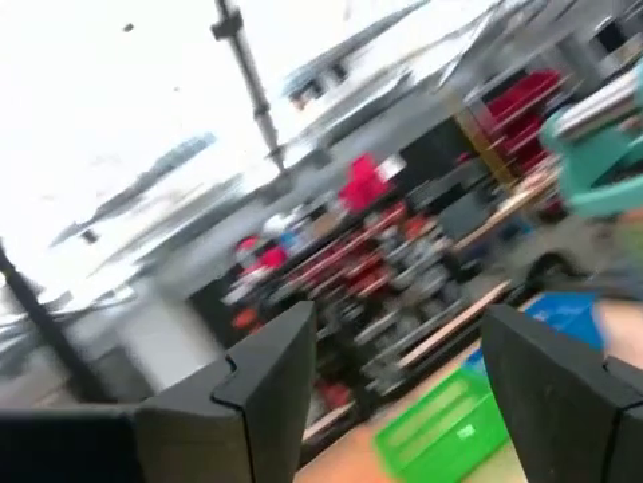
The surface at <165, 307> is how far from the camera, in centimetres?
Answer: 456.3 cm
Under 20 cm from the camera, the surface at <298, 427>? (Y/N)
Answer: Y
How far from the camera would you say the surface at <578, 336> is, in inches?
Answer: 18.1 in
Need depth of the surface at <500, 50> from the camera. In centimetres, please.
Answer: 464.8 cm
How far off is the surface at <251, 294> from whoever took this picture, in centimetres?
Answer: 268.5 cm
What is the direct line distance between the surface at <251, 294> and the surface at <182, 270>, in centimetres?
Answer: 216.0 cm
